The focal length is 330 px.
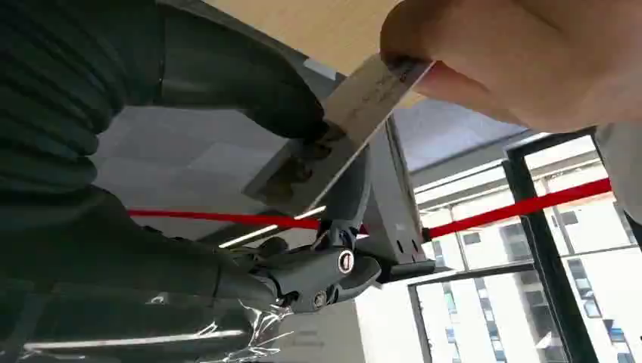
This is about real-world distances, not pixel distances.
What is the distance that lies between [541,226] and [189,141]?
2960mm

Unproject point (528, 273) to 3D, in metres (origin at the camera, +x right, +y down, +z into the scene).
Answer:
(1.938, 0.838, 3.036)

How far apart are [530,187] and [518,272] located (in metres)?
0.816

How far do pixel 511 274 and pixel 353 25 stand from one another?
11.387ft

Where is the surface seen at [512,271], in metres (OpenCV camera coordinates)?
(1.834, 0.848, 3.129)

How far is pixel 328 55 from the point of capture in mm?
402

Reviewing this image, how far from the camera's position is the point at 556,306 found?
2.662 metres

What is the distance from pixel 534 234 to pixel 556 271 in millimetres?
337

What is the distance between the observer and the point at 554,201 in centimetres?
116.7

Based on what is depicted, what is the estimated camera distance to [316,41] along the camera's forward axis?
376 mm

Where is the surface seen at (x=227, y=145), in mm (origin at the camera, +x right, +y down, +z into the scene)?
(-639, -261, 2224)

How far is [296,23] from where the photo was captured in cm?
34.5

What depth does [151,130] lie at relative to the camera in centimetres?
189.2

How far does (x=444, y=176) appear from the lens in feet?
11.519

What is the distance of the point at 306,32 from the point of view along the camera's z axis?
360 millimetres

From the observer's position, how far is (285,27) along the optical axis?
0.348 m
